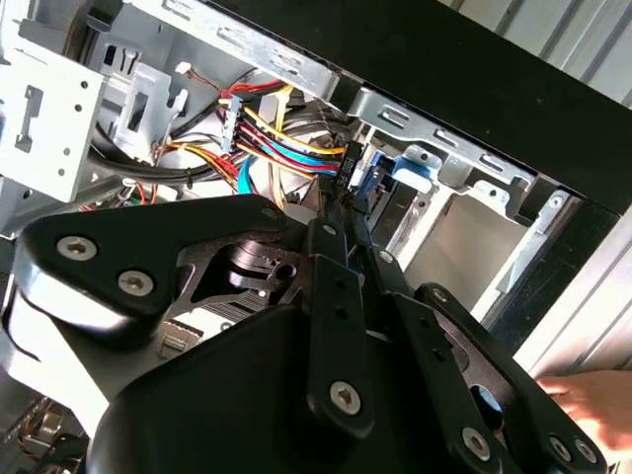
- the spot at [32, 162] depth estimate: 17.3 centimetres
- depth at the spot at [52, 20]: 16.6 centimetres
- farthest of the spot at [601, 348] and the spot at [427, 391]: the spot at [601, 348]
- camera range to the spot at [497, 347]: 10.7 centimetres
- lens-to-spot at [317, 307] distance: 8.1 centimetres
